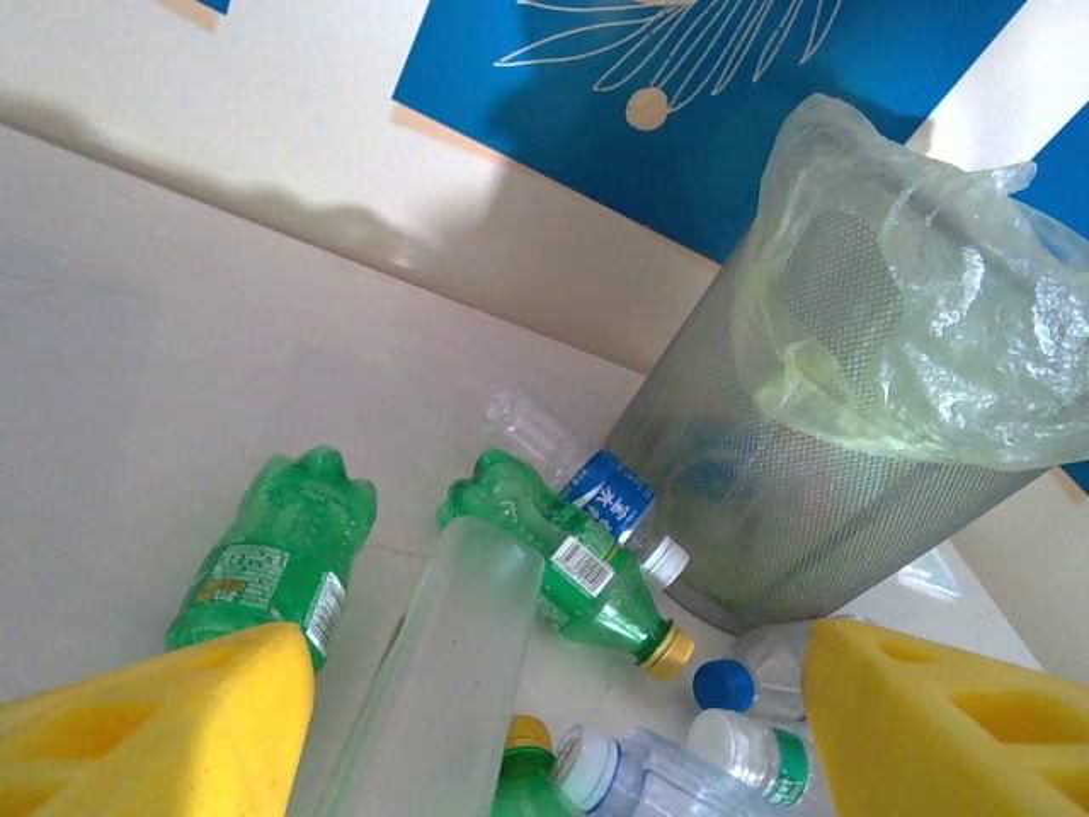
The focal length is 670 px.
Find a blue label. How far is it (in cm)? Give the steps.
Pixel: (603, 489)
Edge pixels: (581, 470), (641, 517)
Size in the image = √((641 - 581)² + (517 - 470)²) = 76 px
Real size ≈ 4.6 cm
Distance = focal length · real size / size in the image = 670 · 4.6 / 76 = 40.6 cm
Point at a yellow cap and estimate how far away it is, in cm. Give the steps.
Pixel: (674, 651)
Edge pixels: (654, 676), (687, 634)
Size in the image = √((687 - 654)² + (676 - 634)²) = 53 px
Real size ≈ 2.8 cm
Distance = focal length · real size / size in the image = 670 · 2.8 / 53 = 35.4 cm
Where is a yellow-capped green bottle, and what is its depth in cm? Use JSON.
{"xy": [538, 790], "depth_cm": 26.9}
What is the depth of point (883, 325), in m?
0.311
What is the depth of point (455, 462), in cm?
44.8
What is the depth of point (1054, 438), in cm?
31.7
